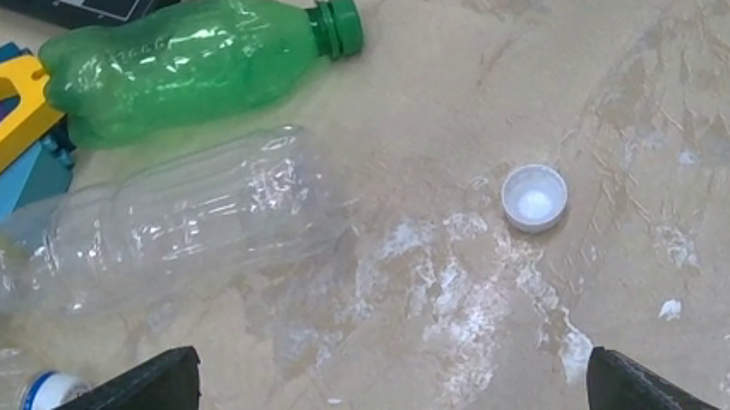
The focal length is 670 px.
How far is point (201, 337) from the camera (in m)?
0.338
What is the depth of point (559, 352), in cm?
30.6
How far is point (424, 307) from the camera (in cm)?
32.4
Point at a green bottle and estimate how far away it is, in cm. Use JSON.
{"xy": [194, 62], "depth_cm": 33.2}
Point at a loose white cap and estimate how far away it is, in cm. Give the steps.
Pixel: (532, 198)
Endpoints: (501, 198), (568, 198)
Size in the image = 568 - 501 = 67 px
True size ≈ 3.2 cm
Depth = focal length × true size / size in the image = 670 × 3.2 / 67 = 32.0 cm
